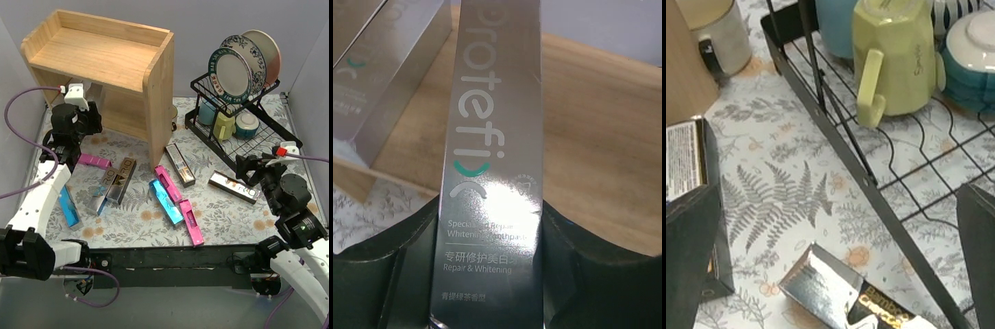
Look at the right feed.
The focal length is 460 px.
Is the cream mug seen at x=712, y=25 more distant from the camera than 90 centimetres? No
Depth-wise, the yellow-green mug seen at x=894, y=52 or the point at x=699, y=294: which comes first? The point at x=699, y=294
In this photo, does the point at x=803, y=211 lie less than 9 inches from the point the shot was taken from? No
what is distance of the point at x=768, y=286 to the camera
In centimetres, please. 41.4 centimetres
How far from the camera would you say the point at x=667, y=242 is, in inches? 4.2 inches
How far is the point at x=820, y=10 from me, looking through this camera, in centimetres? 49.6 centimetres
